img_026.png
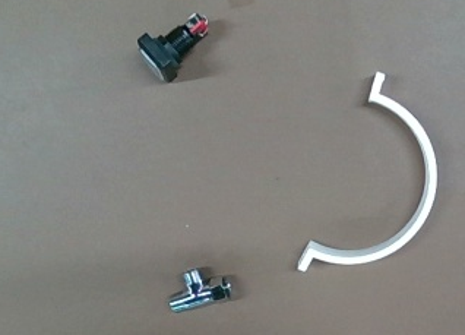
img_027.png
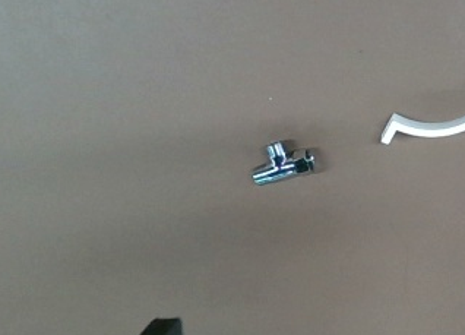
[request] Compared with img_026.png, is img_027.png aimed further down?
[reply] yes
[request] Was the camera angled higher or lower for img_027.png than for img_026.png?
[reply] lower
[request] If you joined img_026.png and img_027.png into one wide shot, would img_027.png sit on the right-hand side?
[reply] no
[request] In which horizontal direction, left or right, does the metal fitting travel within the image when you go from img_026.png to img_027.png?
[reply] right
